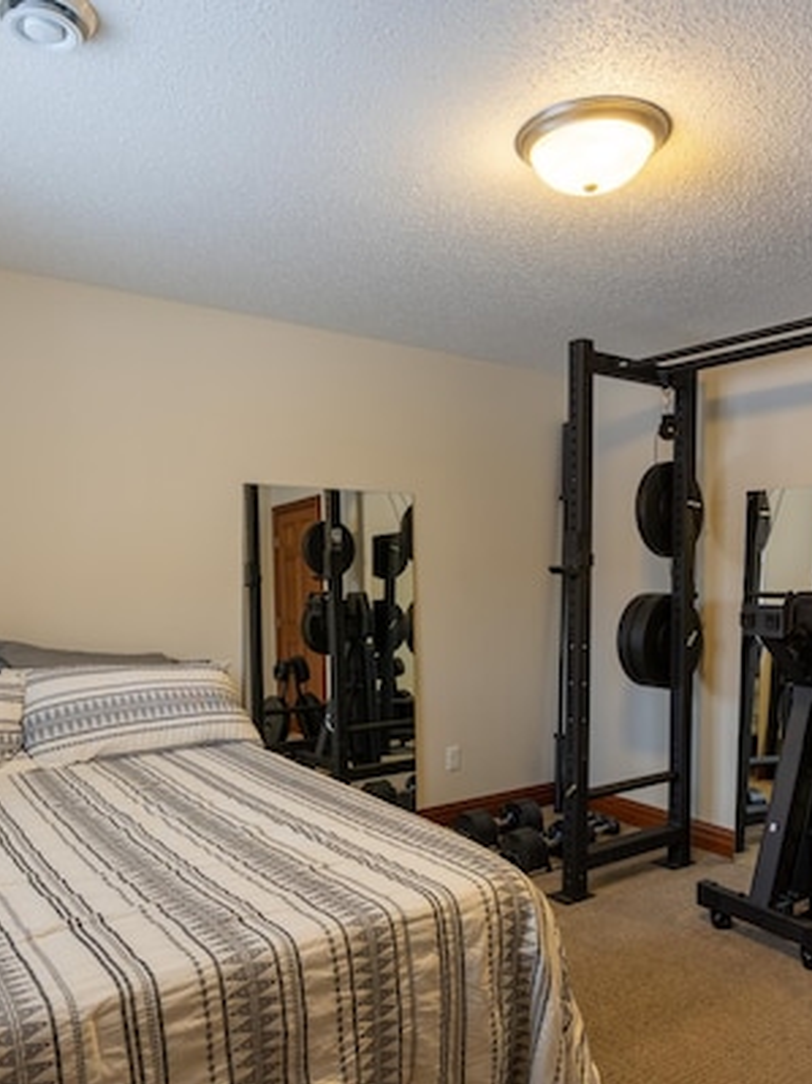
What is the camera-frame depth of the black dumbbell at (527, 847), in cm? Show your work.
Edge pixels: (498, 851), (550, 851)
Real size across the line of sight: about 21.7 cm
Size in pixels = 550 - 498 = 52 px
Focal length: about 830 px
Depth = focal length * real size / size in pixels = 830 * 21.7 / 52 = 346.4 cm
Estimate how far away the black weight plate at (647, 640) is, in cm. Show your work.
Edge pixels: (645, 593), (643, 687)
Real size across the line of sight: about 39.5 cm
Size in pixels = sqrt((645 - 643)^2 + (687 - 593)^2) = 94 px
Depth = focal length * real size / size in pixels = 830 * 39.5 / 94 = 348.8 cm
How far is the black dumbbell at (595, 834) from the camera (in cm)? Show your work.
Edge pixels: (545, 846), (619, 821)
Real size across the line of sight: about 35.4 cm
Size in pixels = sqrt((619 - 545)^2 + (846 - 821)^2) = 78 px
Depth = focal length * real size / size in pixels = 830 * 35.4 / 78 = 376.7 cm
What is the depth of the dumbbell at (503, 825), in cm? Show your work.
Edge pixels: (455, 829), (543, 814)
Real size across the line of sight: about 40.7 cm
Size in pixels = sqrt((543 - 455)^2 + (829 - 814)^2) = 89 px
Depth = focal length * real size / size in pixels = 830 * 40.7 / 89 = 379.6 cm
